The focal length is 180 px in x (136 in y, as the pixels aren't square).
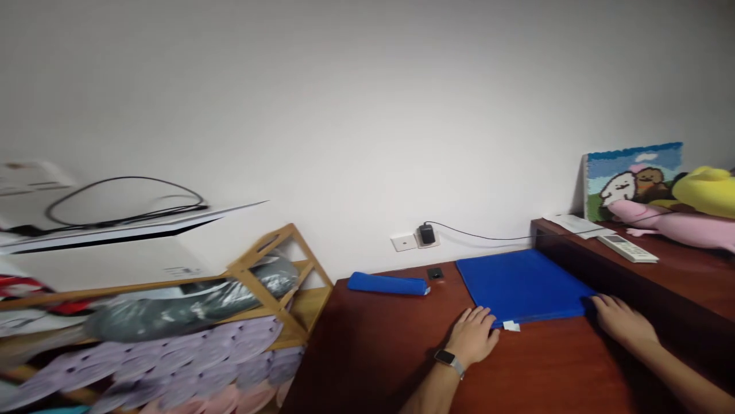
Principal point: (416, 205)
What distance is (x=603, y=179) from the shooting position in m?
0.609

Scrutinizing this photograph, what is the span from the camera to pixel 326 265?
1.219 metres

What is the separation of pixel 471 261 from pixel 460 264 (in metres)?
0.051

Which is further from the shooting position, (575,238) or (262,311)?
(575,238)

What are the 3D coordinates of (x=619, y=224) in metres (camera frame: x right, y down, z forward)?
(0.661, 0.084, 0.602)

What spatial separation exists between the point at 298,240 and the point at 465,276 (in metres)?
0.585

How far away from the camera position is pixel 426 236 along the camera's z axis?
24.41 inches

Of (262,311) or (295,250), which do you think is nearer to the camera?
(262,311)

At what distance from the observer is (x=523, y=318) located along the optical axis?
1.609ft

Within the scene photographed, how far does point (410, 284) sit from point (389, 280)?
0.260ft

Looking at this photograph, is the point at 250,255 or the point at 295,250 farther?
the point at 295,250

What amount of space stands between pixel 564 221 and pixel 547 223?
57 millimetres

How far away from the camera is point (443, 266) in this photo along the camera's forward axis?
0.748 m

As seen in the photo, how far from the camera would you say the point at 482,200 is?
1265mm

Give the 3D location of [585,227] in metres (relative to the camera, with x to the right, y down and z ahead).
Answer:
(0.563, 0.096, 0.615)

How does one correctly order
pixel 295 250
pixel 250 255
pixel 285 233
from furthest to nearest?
pixel 295 250, pixel 285 233, pixel 250 255

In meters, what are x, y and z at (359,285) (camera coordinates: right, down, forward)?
(-0.205, 0.376, 0.654)

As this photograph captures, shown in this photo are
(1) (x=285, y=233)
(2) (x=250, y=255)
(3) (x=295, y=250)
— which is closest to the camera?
(2) (x=250, y=255)

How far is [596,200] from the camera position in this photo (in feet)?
2.071

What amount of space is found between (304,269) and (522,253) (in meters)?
0.830

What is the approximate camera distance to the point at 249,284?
398 millimetres

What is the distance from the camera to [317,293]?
676 mm

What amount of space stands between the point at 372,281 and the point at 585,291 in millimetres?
676
